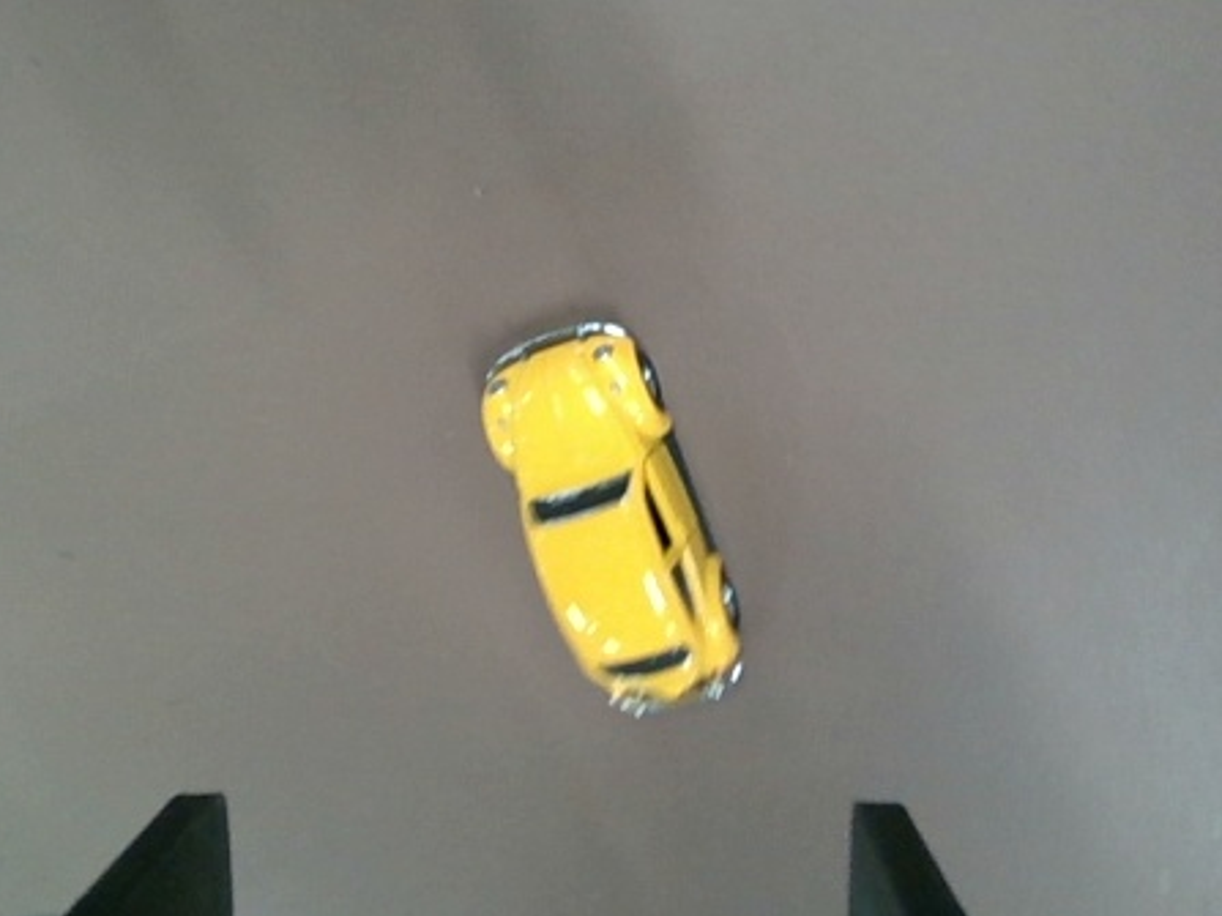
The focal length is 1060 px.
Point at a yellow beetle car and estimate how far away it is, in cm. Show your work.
Pixel: (627, 559)
Endpoints: (545, 334), (680, 703)
Apparent span = sqrt((680 - 545)**2 + (703 - 334)**2) = 393 px
Physical span ~ 11.0 cm
Distance from the camera = focal length * physical span / apparent span = 1060 * 11.0 / 393 = 29.7 cm
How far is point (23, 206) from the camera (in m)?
0.314
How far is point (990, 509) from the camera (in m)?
0.286
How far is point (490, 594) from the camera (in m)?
0.323
